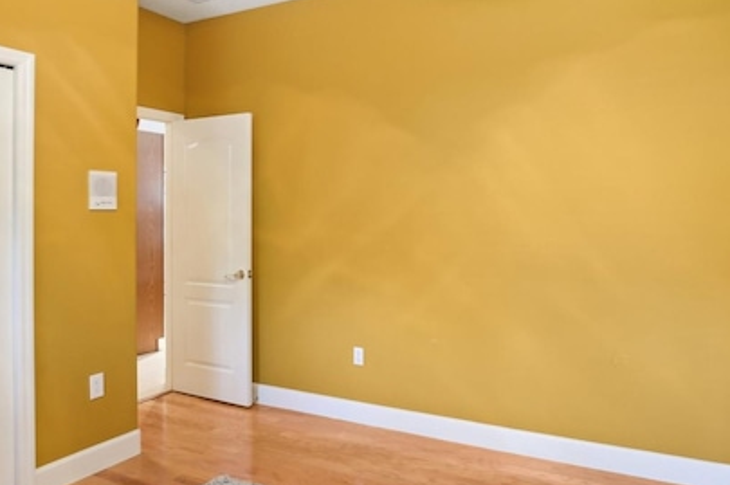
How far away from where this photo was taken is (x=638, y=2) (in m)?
2.63

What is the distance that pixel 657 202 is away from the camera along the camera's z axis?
2.65 metres

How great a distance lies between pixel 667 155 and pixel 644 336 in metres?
0.94

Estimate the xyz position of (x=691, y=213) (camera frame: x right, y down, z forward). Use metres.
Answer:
(1.64, -0.15, 2.58)

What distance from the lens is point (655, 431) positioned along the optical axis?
273 centimetres

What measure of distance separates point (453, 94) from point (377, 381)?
1.90 m

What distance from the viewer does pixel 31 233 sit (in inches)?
108

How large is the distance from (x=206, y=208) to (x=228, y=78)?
992 mm

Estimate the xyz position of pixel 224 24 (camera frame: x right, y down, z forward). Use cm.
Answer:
(-106, -167, 412)

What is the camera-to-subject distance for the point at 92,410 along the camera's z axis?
3109mm

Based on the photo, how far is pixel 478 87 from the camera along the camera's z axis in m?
3.11

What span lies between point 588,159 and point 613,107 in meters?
0.30

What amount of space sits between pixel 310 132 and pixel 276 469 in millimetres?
2102

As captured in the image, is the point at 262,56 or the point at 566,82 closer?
the point at 566,82

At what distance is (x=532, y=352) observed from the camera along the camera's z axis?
120 inches

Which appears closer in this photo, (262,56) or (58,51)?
(58,51)

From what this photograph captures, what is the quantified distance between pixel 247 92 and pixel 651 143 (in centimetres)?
278

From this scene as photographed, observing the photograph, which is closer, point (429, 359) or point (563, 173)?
point (563, 173)

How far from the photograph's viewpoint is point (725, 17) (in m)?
2.43

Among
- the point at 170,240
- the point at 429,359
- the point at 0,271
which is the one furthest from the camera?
the point at 170,240

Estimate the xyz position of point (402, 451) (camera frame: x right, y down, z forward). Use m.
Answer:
(0.23, 1.20, 3.22)

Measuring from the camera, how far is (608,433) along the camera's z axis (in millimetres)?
2847

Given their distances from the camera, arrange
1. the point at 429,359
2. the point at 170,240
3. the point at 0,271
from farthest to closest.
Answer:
1. the point at 170,240
2. the point at 429,359
3. the point at 0,271
